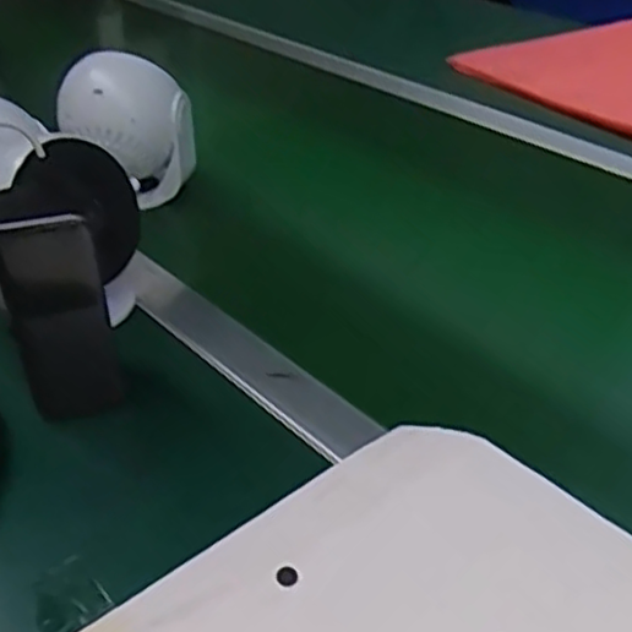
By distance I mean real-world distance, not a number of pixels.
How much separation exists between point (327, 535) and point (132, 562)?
0.098 m

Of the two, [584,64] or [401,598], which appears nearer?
[401,598]

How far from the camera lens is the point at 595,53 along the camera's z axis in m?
1.065

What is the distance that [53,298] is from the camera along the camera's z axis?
45.0 cm

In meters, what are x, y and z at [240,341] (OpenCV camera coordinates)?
(-0.051, 0.017, 0.555)

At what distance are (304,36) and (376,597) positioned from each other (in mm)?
1459

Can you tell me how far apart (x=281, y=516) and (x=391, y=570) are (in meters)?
0.065

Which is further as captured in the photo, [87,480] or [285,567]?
[87,480]

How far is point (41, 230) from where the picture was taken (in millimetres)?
424

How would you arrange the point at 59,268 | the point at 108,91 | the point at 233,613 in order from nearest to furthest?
the point at 233,613 → the point at 59,268 → the point at 108,91

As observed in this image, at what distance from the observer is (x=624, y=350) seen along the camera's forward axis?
4.603 ft

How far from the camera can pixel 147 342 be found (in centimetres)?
54.5

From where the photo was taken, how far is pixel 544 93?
99.6 cm

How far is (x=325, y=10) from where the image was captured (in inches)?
67.16

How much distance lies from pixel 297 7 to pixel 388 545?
1459 millimetres

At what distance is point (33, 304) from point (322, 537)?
19.9 centimetres

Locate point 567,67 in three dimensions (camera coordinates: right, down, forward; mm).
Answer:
(299, -295, 1038)

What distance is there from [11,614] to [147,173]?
42.7 centimetres

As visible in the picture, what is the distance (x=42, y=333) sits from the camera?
18.15 inches

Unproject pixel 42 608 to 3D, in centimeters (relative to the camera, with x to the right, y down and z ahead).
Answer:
(-13.0, 13.9, 38.2)

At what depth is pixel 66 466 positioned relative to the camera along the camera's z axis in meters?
0.458

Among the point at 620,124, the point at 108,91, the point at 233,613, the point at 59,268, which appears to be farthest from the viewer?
the point at 620,124

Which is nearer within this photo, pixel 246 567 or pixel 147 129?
pixel 246 567
